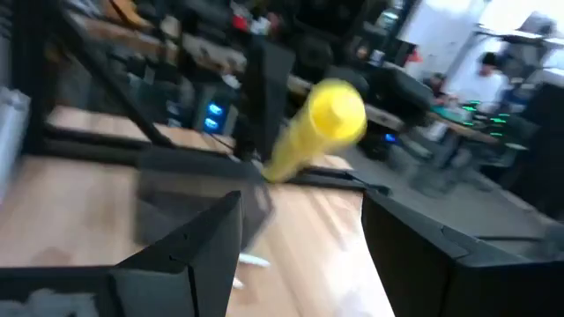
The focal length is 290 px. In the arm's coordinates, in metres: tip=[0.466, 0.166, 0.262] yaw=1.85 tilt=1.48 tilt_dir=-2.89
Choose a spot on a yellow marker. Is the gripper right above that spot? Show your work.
Yellow marker: pixel (328, 126)
Going straight down, the gripper lands at: (308, 204)
Gap right in the image ≈ -0.007 m, ignoring height (the point only appears right of the landing spot because of the viewpoint)
Gap up in the image ≈ -0.005 m, ignoring height (the point only appears above the landing spot because of the viewpoint)
Image right, in the arm's axes = (cos(yaw), sin(yaw)) = (cos(1.85), sin(1.85)) = (-0.276, 0.961)
Image up, in the arm's axes = (-sin(yaw), cos(yaw)) = (-0.961, -0.276)
Move = gap right × image right + gap up × image up = -0.007 × (-0.276, 0.961) + (-0.005) × (-0.961, -0.276) = (0.007, -0.005) m
Goal = tip + move = (0.466, 0.166) + (0.007, -0.005) = (0.473, 0.161) m
Distance to move = √(0.007² + (-0.005)²) = 0.009 m
Lined up (within 0.02 m)? 0.009 < 0.02, so yes
